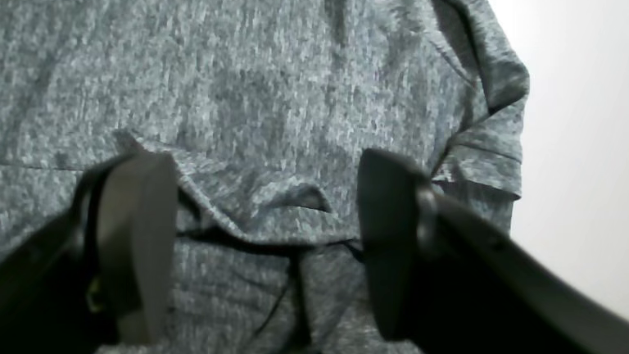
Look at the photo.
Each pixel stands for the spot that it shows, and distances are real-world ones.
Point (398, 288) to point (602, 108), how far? About 10.0in.
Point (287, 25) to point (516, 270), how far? About 7.2in.
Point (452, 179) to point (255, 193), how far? About 4.4in.
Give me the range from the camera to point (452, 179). About 9.9in.
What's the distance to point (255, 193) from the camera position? About 8.0in.
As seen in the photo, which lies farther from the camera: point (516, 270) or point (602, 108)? Point (602, 108).
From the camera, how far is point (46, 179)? About 7.3in.
